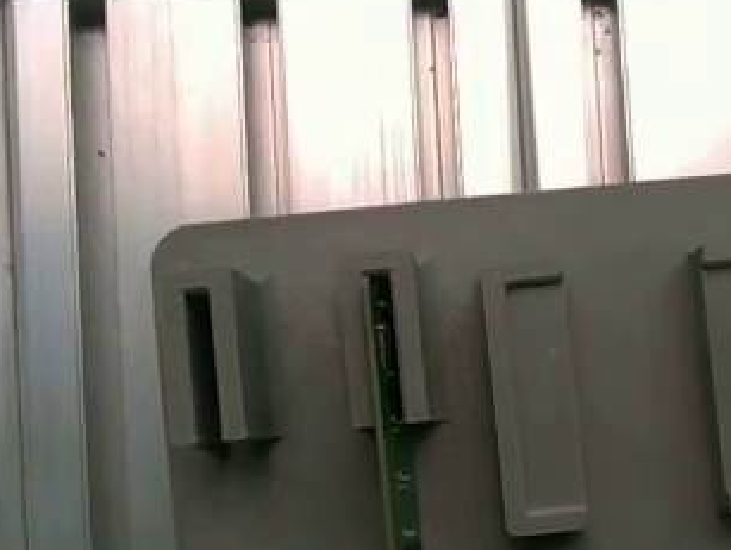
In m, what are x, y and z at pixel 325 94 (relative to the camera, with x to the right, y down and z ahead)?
(-0.008, -0.041, 0.230)

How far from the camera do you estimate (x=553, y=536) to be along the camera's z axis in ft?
0.652

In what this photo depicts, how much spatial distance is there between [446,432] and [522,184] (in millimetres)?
60

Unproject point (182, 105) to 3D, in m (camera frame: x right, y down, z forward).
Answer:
(-0.041, -0.038, 0.233)

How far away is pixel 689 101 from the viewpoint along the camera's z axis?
8.62 inches

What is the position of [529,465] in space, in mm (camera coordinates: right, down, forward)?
(34, 40, 193)

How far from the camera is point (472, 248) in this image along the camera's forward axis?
210mm

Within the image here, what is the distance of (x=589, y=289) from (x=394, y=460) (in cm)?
5.8

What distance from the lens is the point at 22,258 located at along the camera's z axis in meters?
0.232

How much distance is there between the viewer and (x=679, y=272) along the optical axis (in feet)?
0.669

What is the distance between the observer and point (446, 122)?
0.745 ft

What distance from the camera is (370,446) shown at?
207mm

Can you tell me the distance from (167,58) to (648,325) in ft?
0.416

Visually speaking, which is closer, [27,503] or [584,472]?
[584,472]

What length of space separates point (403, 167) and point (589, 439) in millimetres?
76

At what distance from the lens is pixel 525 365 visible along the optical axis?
0.197 meters

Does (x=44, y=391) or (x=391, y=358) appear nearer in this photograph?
(x=391, y=358)

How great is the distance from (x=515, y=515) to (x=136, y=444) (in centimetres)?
8.9

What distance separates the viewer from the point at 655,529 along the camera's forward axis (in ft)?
0.644

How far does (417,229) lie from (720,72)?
0.266 feet

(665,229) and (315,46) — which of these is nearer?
(665,229)
